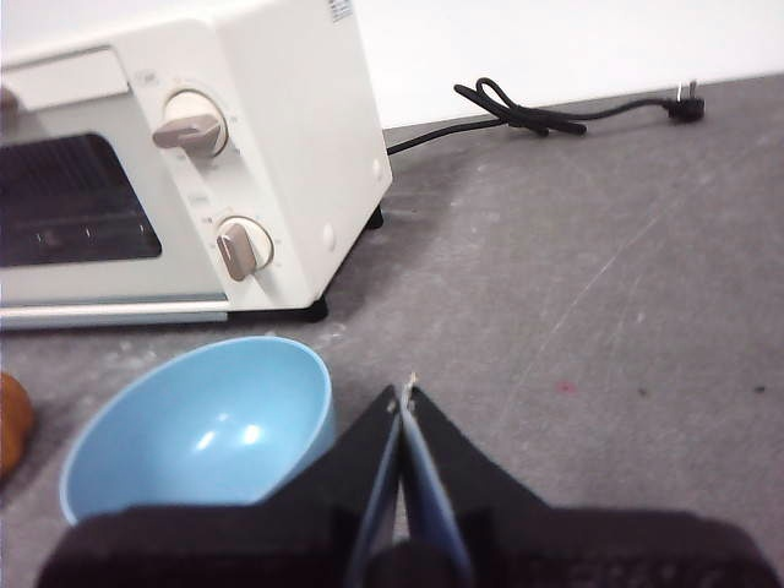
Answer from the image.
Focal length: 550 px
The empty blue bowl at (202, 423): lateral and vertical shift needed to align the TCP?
You'd go 10.8 cm to the left and 10.3 cm down.

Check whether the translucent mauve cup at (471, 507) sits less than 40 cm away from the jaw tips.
I don't see a translucent mauve cup.

